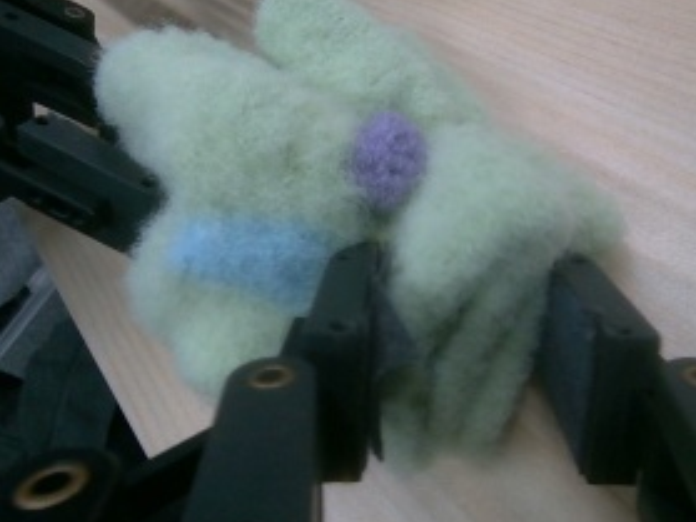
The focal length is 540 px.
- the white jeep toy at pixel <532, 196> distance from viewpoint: Not in this picture
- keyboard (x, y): No keyboard visible
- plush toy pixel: <355, 191>
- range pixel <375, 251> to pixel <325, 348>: 2.7 cm
